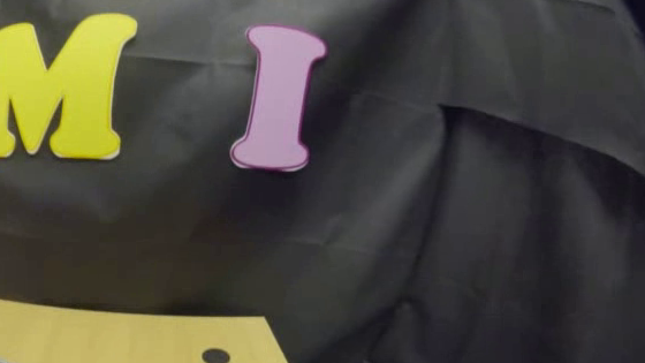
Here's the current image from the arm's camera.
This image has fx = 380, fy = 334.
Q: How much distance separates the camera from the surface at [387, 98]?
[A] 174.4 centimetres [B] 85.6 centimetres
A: [B]
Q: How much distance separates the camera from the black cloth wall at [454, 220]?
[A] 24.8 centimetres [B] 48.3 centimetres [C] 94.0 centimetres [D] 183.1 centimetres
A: [C]
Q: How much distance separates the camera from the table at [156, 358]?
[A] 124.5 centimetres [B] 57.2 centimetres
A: [B]
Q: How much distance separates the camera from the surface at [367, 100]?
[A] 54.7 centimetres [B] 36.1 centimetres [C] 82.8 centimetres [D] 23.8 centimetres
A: [C]
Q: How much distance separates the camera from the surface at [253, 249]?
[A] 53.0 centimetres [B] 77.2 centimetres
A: [B]
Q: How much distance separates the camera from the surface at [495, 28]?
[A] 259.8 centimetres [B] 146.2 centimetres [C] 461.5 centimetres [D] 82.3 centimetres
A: [D]
